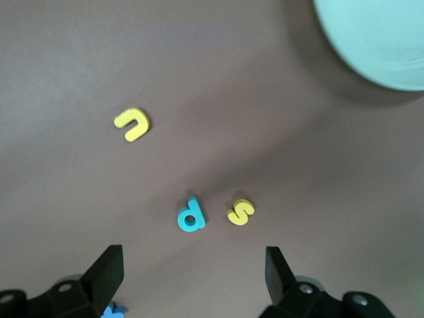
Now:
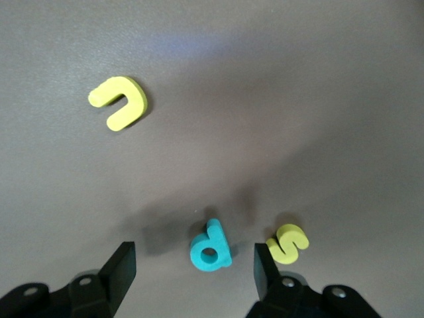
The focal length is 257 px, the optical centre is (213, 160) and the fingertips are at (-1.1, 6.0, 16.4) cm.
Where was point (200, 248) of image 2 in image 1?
[184, 215]
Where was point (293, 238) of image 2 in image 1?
[244, 207]
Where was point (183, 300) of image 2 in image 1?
[172, 253]
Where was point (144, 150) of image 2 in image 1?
[147, 153]
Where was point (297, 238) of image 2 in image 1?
[246, 207]
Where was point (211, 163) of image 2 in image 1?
[190, 160]
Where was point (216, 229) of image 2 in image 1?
[194, 203]
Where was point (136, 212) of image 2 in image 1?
[141, 194]
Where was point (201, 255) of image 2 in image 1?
[185, 220]
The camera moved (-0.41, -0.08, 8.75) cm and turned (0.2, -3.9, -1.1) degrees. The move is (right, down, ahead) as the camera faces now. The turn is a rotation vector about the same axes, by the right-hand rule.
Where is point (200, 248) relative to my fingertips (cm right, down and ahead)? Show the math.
In image 1: (184, 215)
Lens distortion: small
Corrected for the turn = (184, 215) rotated by (-0.2, 3.9, 1.1) degrees = (201, 215)
Shift in y = 215 - 248 = -33 px
Pixels from centre = 215 - 160 = 55 px
Depth = (focal length * move down - pixels from centre * move ahead) / shift = (257 * (-0.08) - 55 * 8.75) / (-33) = (-20.56 - 481.25) / (-33) = -501.81 / (-33) = 15.2 cm
Right of the camera = (x - centre x) * depth / focal length = (200 - 213) * 15.2 / 257 = -0.8 cm
Down from the camera = (y - centre y) * depth / focal length = (248 - 160) * 15.2 / 257 = 5.2 cm
From the fingertips = (right, down, depth) - fingertips = (-0.8, 5.2, 15.2) - (-1.1, 6.0, 16.4) = (0.3, -0.8, -1.2) cm
Between the fingers? yes
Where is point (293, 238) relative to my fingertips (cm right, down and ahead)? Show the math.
In image 1: (244, 207)
Lens distortion: small
Corrected for the turn = (244, 207) rotated by (-0.2, 3.9, 1.1) degrees = (261, 209)
Shift in x = 261 - 293 = -32 px
Pixels from centre = 261 - 213 = 48 px
Depth = (focal length * move right - pixels from centre * move ahead) / shift = (257 * (-0.41) - 48 * 8.75) / (-32) = (-105.37 - 420) / (-32) = -525.37 / (-32) = 16.4 cm
Right of the camera = (x - centre x) * depth / focal length = (293 - 213) * 16.4 / 257 = 5.1 cm
Down from the camera = (y - centre y) * depth / focal length = (238 - 160) * 16.4 / 257 = 5.0 cm
From the fingertips = (right, down, depth) - fingertips = (5.1, 5.0, 16.4) - (-1.1, 6.0, 16.4) = (6.2, -1.0, 0.0) cm
Between the fingers? no
